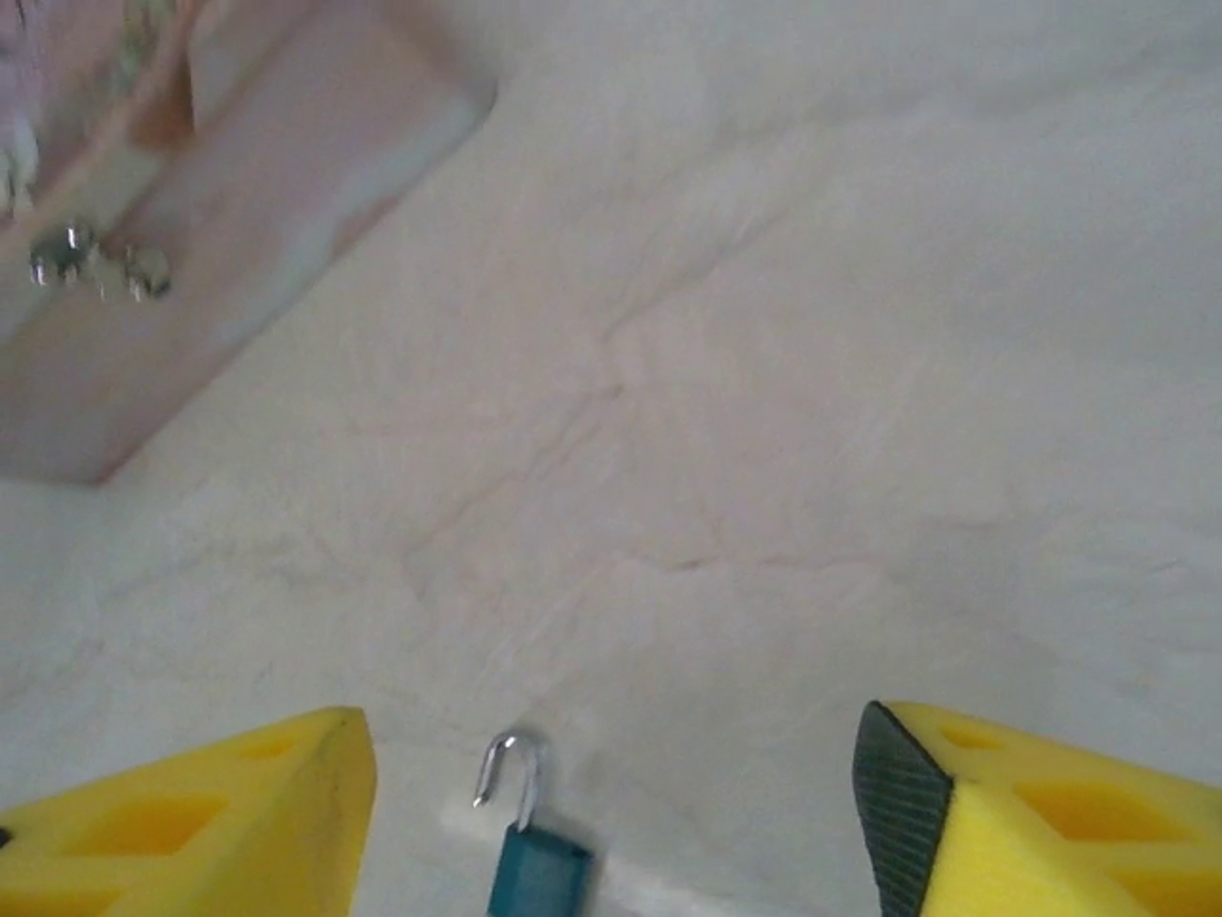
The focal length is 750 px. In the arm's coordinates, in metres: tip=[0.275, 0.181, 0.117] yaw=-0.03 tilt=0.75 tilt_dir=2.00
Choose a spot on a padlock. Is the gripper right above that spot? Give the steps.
Padlock: pixel (545, 870)
Where the gripper would land: (772, 675)
Offset right in the picture ≈ -0.061 m
Offset up in the picture ≈ -0.051 m
Picture right, in the arm's axes = (cos(yaw), sin(yaw)) = (cos(-0.03), sin(-0.03)) = (1.000, -0.030)
Picture up, in the arm's axes = (-sin(yaw), cos(yaw)) = (0.030, 1.000)
Move = offset right · picture right + offset up · picture up = -0.061 · (1.000, -0.030) + (-0.051) · (0.030, 1.000) = (-0.063, -0.049) m
Target = tip + move = (0.275, 0.181) + (-0.063, -0.049) = (0.212, 0.132) m
Length of the move = √((-0.063)² + (-0.049)²) = 0.080 m
Lined up (within 0.02 m)? 0.080 ≥ 0.02, so no
